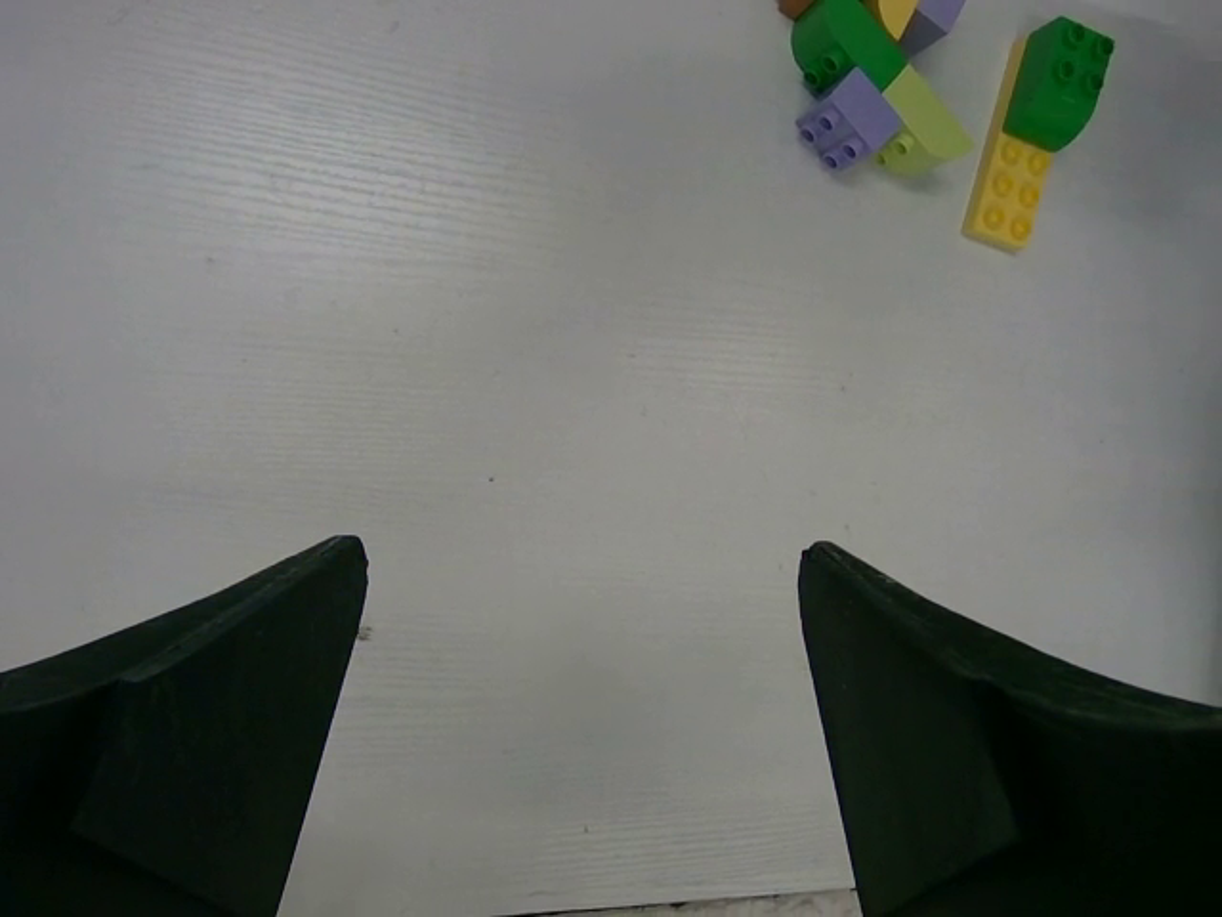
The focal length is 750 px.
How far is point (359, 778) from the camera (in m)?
0.327
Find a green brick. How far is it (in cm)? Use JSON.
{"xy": [1066, 58], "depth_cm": 33.3}
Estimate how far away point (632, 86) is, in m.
0.321
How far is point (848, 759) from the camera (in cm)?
11.7
